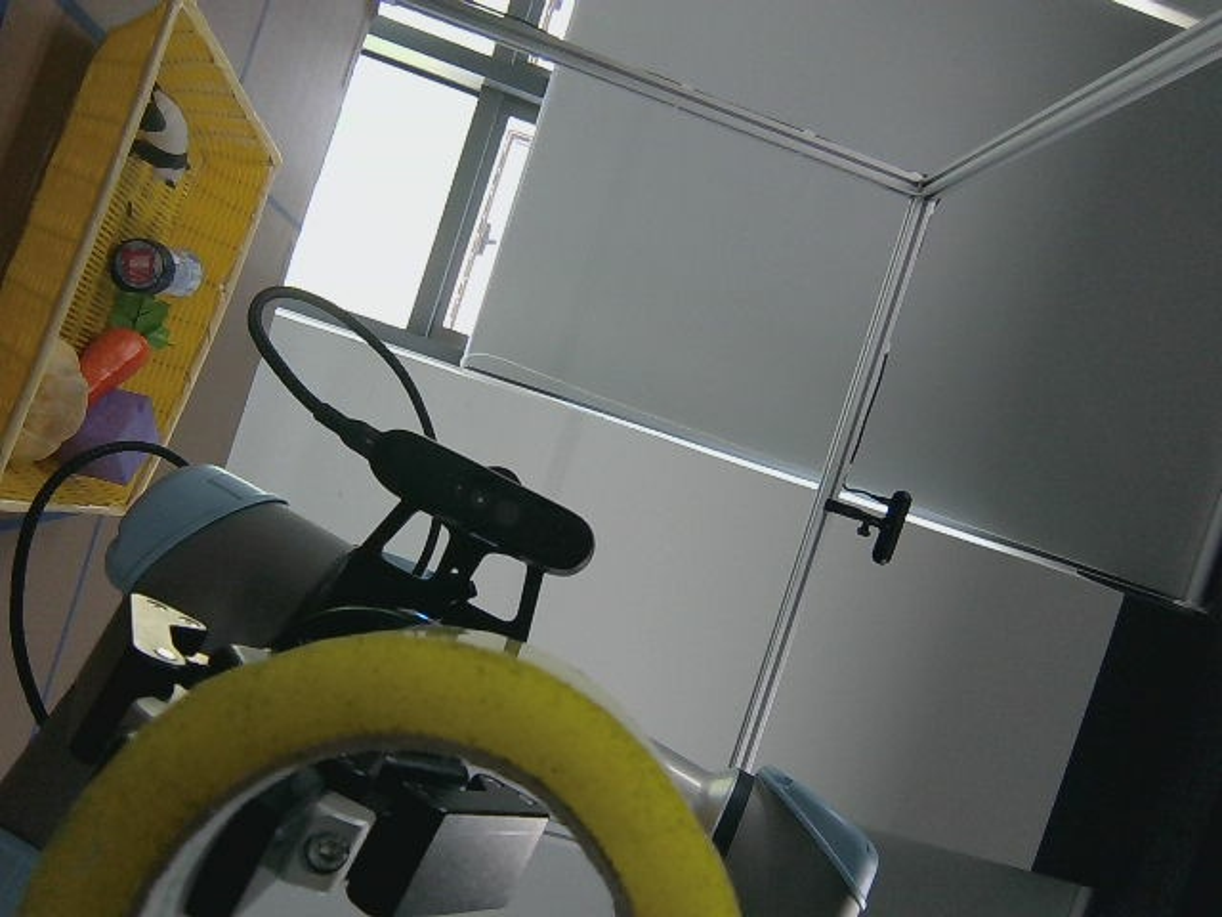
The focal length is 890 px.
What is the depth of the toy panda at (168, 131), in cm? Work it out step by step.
Actual size ≈ 5.8 cm
Endpoints: (154, 172), (177, 105)
Size in the image = √((177 − 154)² + (172 − 105)²) = 71 px
Distance = focal length × actual size ÷ size in the image = 890 × 5.8 ÷ 71 = 72.7 cm
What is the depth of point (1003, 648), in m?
2.74
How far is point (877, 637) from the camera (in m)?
2.69
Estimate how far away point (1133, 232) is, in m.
2.83
